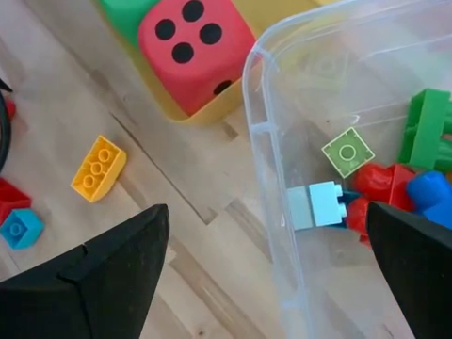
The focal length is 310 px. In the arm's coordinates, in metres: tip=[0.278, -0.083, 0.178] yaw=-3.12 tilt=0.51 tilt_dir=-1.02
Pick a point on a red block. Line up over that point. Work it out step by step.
Red block: pixel (1, 198)
Where the gripper would land: (290, 213)
Gap right in the picture ≈ -0.330 m
Gap up in the picture ≈ 0.001 m
Picture right, in the arm's axes = (cos(yaw), sin(yaw)) = (cos(-3.12), sin(-3.12)) = (-1.000, -0.022)
Picture up, in the arm's axes = (-sin(yaw), cos(yaw)) = (0.022, -1.000)
Move = gap right × picture right + gap up × picture up = -0.330 × (-1.000, -0.022) + 0.001 × (0.022, -1.000) = (0.330, 0.006) m
Goal = tip + move = (0.278, -0.083) + (0.330, 0.006) = (0.608, -0.077) m
Distance to move = √(0.330² + 0.006²) = 0.330 m
Lined up to begin with (within 0.02 m)? 0.330 ≥ 0.02, so no
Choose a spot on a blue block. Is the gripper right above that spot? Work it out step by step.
Blue block: pixel (23, 227)
Where the gripper would land: (290, 213)
Gap right in the picture ≈ -0.309 m
Gap up in the picture ≈ -0.030 m
Picture right, in the arm's axes = (cos(yaw), sin(yaw)) = (cos(-3.12), sin(-3.12)) = (-1.000, -0.022)
Picture up, in the arm's axes = (-sin(yaw), cos(yaw)) = (0.022, -1.000)
Move = gap right × picture right + gap up × picture up = -0.309 × (-1.000, -0.022) + (-0.030) × (0.022, -1.000) = (0.308, 0.037) m
Goal = tip + move = (0.278, -0.083) + (0.308, 0.037) = (0.586, -0.046) m
Distance to move = √(0.308² + 0.037²) = 0.310 m
Lined up (within 0.02 m)? 0.310 ≥ 0.02, so no
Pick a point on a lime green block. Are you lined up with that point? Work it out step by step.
Lime green block: pixel (348, 153)
Where the gripper would land: (290, 213)
Gap right in the picture ≈ 0.034 m
Gap up in the picture ≈ 0.043 m
Picture right, in the arm's axes = (cos(yaw), sin(yaw)) = (cos(-3.12), sin(-3.12)) = (-1.000, -0.022)
Picture up, in the arm's axes = (-sin(yaw), cos(yaw)) = (0.022, -1.000)
Move = gap right × picture right + gap up × picture up = 0.034 × (-1.000, -0.022) + 0.043 × (0.022, -1.000) = (-0.033, -0.044) m
Goal = tip + move = (0.278, -0.083) + (-0.033, -0.044) = (0.245, -0.127) m
Distance to move = √((-0.033)² + (-0.044)²) = 0.055 m
Lined up (within 0.02 m)? 0.055 ≥ 0.02, so no
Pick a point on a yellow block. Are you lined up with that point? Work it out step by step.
Yellow block: pixel (100, 169)
Where the gripper would land: (290, 213)
Gap right in the picture ≈ -0.216 m
Gap up in the picture ≈ 0.033 m
Picture right, in the arm's axes = (cos(yaw), sin(yaw)) = (cos(-3.12), sin(-3.12)) = (-1.000, -0.022)
Picture up, in the arm's axes = (-sin(yaw), cos(yaw)) = (0.022, -1.000)
Move = gap right × picture right + gap up × picture up = -0.216 × (-1.000, -0.022) + 0.033 × (0.022, -1.000) = (0.217, -0.028) m
Goal = tip + move = (0.278, -0.083) + (0.217, -0.028) = (0.495, -0.111) m
Distance to move = √(0.217² + (-0.028)²) = 0.219 m
Lined up (within 0.02 m)? 0.219 ≥ 0.02, so no
